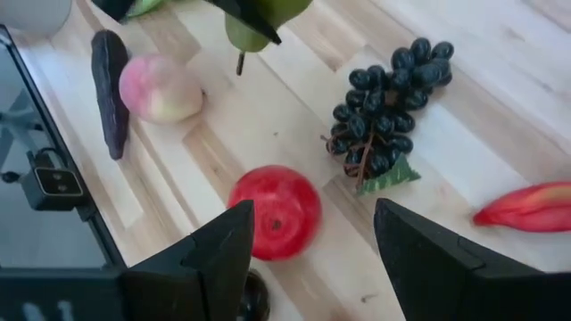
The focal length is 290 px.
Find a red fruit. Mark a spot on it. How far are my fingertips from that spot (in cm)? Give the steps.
Where the fingertips would meet: pixel (318, 210), depth ≈ 10.9 cm
Red fruit: pixel (282, 193), depth ≈ 22.6 cm
Forward = object depth − fingertip depth = 22.6 − 10.9 = 11.7 cm
Right of the fingertips ≈ -1.7 cm
Down from the fingertips ≈ 0.6 cm
Total distance = √(forward² + right² + down²) = √(11.7² + (-1.7)² + 0.6²) = 11.8 cm
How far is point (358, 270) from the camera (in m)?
0.259
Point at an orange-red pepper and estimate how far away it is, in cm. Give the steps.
Position in the image: (532, 209)
Opposite edges: (521, 189), (521, 229)
Size in pixels = 229 − 189 = 40 px
Physical size ≈ 3.0 cm
Distance = focal length × physical size ÷ size in pixels = 290 × 3.0 ÷ 40 = 21.8 cm
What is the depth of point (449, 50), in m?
0.243
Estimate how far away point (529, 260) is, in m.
0.222
